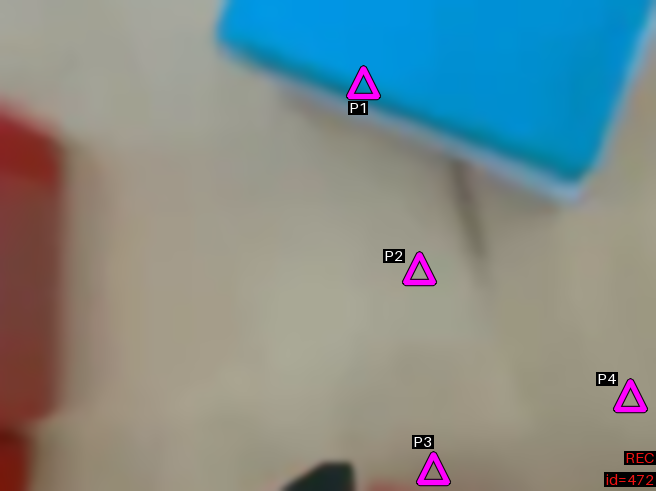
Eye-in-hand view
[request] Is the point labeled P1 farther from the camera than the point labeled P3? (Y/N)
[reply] N.
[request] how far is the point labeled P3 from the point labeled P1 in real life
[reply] 0.072 m.
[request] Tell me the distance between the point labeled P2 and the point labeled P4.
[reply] 0.046 m.
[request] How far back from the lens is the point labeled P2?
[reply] 0.166 m.
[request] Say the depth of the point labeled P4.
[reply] 0.155 m.
